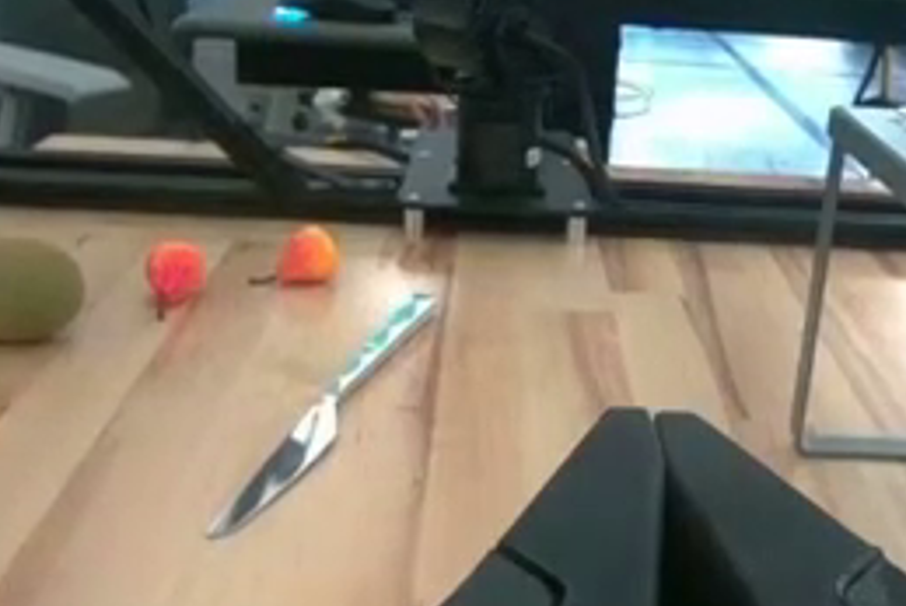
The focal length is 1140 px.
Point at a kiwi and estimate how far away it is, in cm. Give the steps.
Pixel: (5, 281)
Edge pixels: (3, 236), (3, 345)
Size in pixels = 345 - 236 = 109 px
Physical size ≈ 5.2 cm
Depth = focal length · physical size / size in pixels = 1140 · 5.2 / 109 = 54.4 cm
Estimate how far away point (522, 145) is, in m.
0.762
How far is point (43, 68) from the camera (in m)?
1.515
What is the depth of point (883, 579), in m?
0.070
